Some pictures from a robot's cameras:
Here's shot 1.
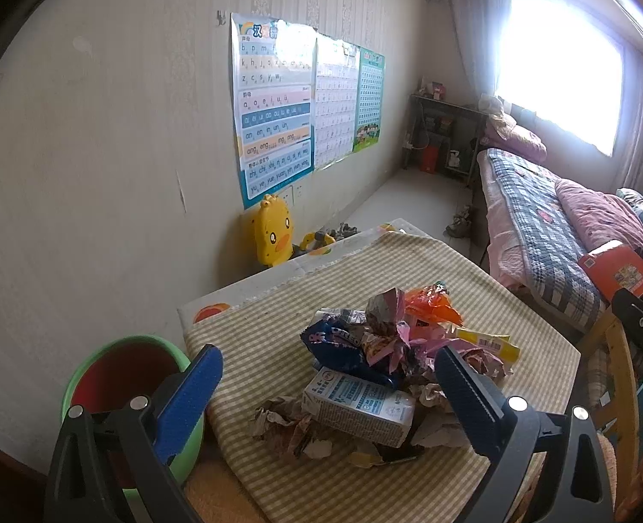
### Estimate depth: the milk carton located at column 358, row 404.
around 22 cm

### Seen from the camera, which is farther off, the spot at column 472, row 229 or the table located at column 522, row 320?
the spot at column 472, row 229

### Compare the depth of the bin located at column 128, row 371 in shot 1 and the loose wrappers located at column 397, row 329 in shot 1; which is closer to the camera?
the loose wrappers

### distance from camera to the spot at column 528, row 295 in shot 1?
around 42 cm

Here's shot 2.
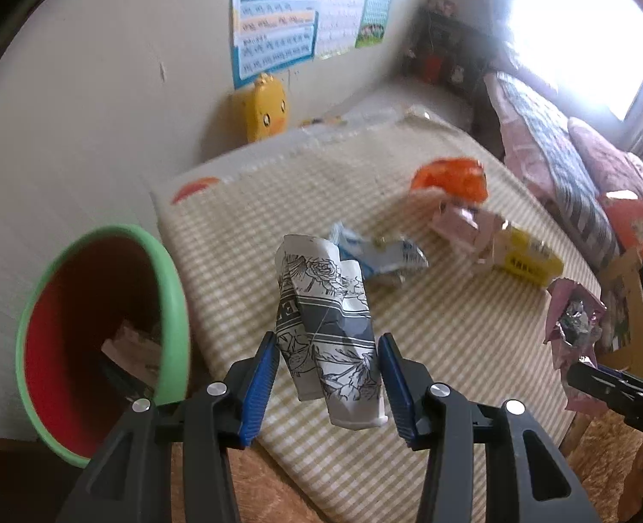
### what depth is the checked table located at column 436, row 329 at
around 22 cm

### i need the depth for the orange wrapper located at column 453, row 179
around 26 cm

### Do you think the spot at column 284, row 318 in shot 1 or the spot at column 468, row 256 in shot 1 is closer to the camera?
the spot at column 284, row 318 in shot 1

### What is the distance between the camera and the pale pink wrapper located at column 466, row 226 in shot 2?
around 24 cm

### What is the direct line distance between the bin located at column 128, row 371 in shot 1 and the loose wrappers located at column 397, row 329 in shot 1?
around 42 cm

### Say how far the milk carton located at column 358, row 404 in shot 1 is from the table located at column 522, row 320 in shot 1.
around 37 cm

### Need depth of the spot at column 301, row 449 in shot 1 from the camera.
around 21 cm

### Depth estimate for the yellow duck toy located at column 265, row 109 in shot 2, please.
around 58 cm

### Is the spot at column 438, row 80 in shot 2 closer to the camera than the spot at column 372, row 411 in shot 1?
no

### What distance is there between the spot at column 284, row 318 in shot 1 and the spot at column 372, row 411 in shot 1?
around 21 cm

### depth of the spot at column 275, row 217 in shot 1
around 79 cm

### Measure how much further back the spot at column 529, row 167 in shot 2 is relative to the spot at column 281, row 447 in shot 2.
around 27 cm

